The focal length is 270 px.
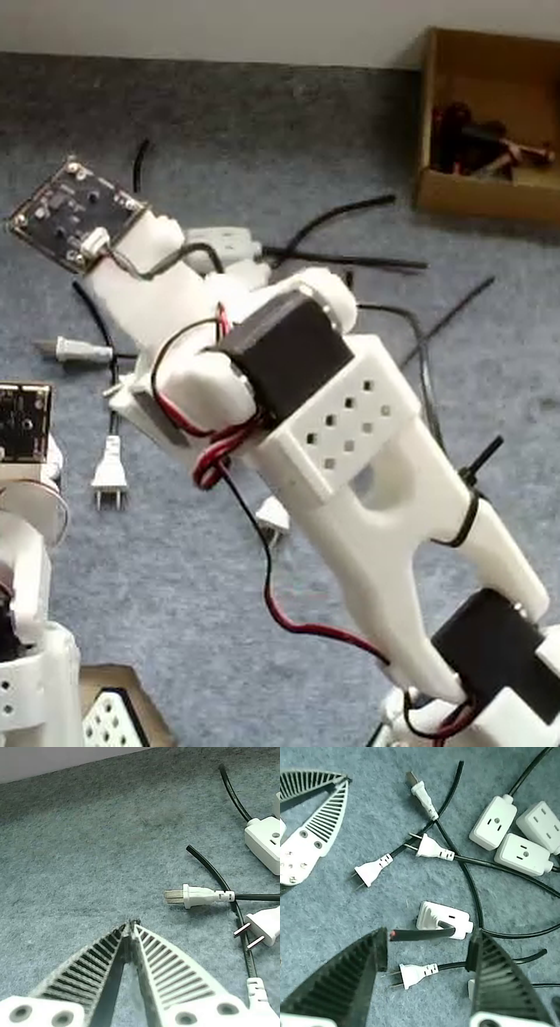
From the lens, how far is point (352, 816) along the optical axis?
0.283 metres

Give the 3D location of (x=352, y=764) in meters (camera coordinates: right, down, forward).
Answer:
(-0.071, -0.129, 0.285)

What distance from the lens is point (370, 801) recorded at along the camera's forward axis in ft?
0.939

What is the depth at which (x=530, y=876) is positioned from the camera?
0.303 metres

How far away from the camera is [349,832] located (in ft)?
0.928

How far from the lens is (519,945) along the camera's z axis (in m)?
0.303

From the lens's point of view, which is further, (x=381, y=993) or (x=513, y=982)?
(x=381, y=993)

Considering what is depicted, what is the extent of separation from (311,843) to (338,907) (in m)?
0.120

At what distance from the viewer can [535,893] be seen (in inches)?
12.06

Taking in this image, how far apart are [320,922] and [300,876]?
0.127 m

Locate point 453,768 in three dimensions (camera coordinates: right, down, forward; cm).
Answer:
(3.6, -12.9, 29.8)

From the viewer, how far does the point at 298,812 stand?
275 millimetres

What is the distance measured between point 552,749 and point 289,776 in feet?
0.931

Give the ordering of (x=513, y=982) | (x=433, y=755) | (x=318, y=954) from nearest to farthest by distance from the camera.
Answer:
1. (x=513, y=982)
2. (x=318, y=954)
3. (x=433, y=755)

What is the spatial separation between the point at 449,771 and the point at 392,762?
0.062 metres

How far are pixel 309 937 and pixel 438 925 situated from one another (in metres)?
0.132

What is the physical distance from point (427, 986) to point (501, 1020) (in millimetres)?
223

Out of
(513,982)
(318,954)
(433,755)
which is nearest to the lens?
(513,982)

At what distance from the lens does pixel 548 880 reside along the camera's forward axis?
309mm

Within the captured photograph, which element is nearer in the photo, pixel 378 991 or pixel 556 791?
pixel 378 991

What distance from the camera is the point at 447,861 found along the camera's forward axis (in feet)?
0.968

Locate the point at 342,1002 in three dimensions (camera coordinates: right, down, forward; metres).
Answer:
(-0.024, 0.035, 0.084)
